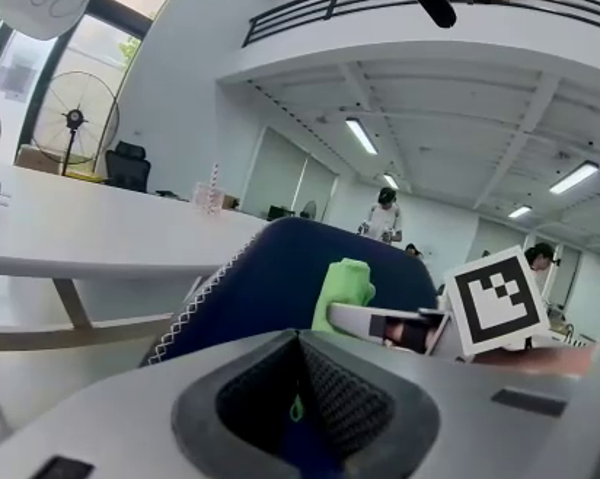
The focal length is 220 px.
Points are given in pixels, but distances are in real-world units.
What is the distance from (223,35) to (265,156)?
2198mm

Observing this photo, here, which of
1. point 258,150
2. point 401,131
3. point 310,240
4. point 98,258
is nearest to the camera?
point 98,258

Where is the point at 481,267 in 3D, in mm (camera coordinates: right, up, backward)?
(134, -22, -138)

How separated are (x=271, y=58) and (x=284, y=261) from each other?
2.792m

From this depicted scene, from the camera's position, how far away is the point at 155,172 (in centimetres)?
254.2

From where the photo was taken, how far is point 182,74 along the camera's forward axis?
2302mm

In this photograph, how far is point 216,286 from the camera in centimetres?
20.6

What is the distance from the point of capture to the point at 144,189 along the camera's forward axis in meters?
2.025

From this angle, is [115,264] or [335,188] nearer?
[115,264]

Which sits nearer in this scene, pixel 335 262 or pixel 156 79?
pixel 335 262

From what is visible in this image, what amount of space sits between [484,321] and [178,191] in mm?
3433

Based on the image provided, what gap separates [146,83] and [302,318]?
3317 millimetres

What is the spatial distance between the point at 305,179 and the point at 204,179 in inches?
100.67

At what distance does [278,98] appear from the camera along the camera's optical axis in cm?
335.4

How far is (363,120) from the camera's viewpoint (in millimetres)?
3202

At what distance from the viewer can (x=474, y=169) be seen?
340.3 cm

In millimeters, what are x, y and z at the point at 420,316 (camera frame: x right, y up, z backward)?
(98, -64, -165)

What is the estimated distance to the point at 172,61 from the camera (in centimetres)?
212.4

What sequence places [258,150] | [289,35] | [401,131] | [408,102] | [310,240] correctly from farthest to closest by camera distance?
1. [258,150]
2. [401,131]
3. [408,102]
4. [289,35]
5. [310,240]

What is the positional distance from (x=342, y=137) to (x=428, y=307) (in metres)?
4.603

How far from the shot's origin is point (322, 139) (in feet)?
15.716

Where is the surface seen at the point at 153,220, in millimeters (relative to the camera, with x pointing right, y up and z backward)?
(-266, 32, -354)

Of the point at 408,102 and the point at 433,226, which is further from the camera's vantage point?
the point at 433,226
